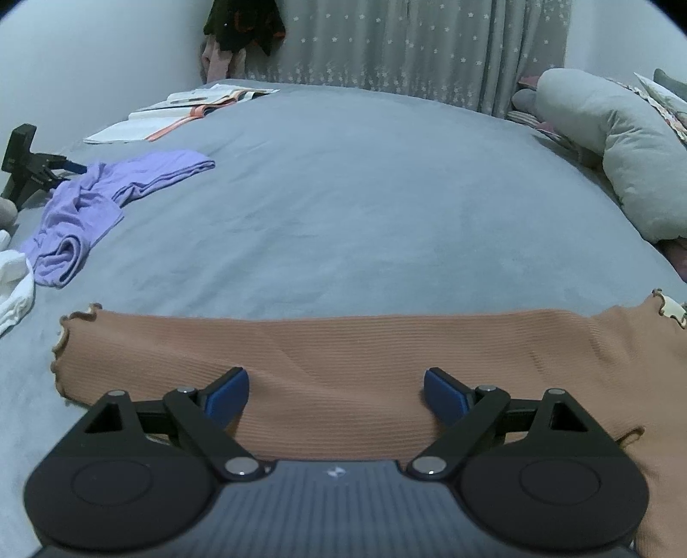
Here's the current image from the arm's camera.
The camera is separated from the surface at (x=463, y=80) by 1.68 metres.
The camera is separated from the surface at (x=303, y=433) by 0.13 metres.
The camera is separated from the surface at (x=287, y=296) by 0.21 metres.
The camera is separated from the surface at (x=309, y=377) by 0.16 metres.
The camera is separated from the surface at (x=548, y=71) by 0.68 metres.
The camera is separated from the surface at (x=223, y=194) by 0.32 metres.
